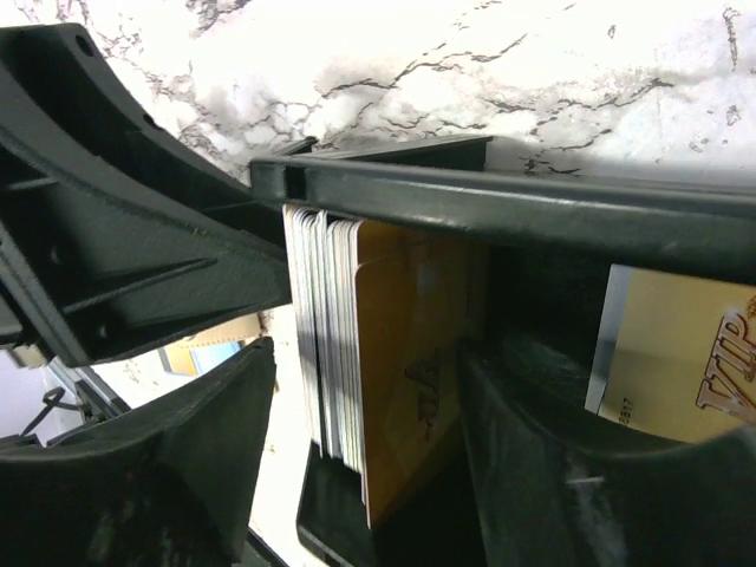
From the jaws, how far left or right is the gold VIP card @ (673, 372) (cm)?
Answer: 8.2 to the right
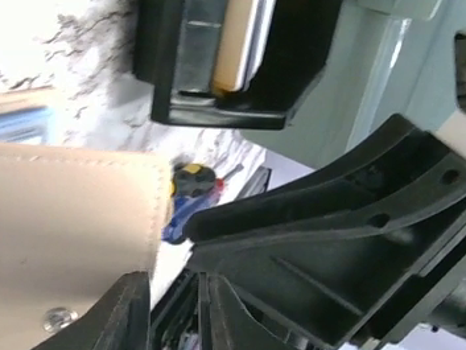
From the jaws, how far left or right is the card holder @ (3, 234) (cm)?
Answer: 4.3 to the left
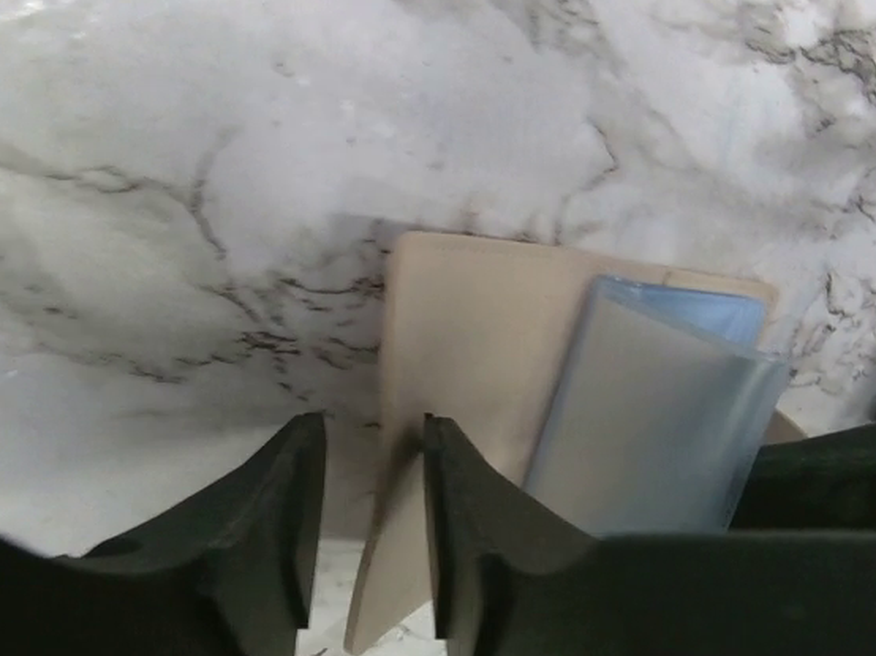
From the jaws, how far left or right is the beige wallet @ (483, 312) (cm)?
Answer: 2.7 to the right
